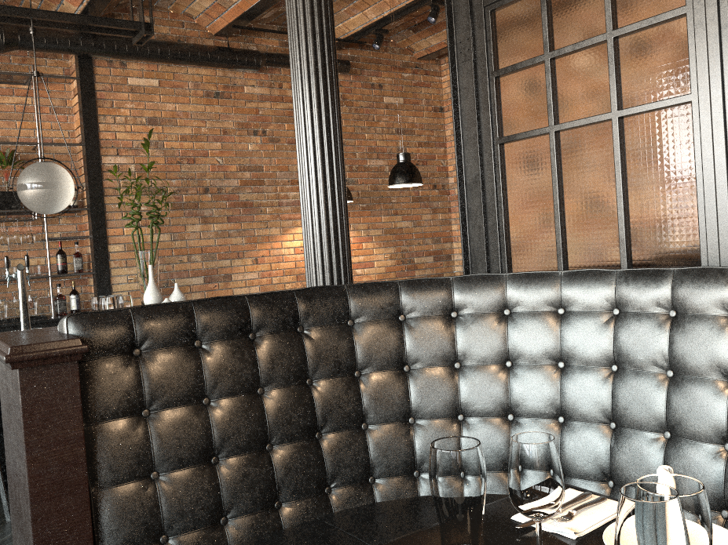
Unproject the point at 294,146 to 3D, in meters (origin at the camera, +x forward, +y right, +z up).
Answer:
(7.30, -0.73, 1.33)

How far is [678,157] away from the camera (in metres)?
2.44

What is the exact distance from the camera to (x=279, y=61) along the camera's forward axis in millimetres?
6968

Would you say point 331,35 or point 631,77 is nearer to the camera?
point 631,77

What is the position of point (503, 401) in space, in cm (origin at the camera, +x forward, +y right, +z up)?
(230, 46, -43)

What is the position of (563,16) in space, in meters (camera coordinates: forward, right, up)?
(2.80, 0.81, 1.04)

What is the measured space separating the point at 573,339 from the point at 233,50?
5393 mm

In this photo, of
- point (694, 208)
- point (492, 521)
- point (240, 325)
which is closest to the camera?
point (492, 521)

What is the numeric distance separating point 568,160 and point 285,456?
1.64m

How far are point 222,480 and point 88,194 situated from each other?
4.78 meters

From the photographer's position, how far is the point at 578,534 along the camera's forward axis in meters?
1.32

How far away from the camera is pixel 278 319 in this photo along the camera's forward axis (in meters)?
2.26

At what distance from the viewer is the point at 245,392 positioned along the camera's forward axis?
216cm

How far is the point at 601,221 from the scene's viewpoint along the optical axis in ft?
8.96

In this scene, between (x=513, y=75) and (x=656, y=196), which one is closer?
(x=656, y=196)

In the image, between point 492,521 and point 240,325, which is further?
point 240,325

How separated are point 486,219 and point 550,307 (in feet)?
3.33

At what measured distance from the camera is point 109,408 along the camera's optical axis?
76.1 inches

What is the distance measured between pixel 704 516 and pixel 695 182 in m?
1.72

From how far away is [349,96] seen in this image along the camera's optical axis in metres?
7.69

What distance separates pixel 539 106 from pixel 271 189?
179 inches

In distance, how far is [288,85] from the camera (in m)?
7.27

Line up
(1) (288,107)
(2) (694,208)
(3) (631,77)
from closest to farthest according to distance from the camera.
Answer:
(2) (694,208), (3) (631,77), (1) (288,107)
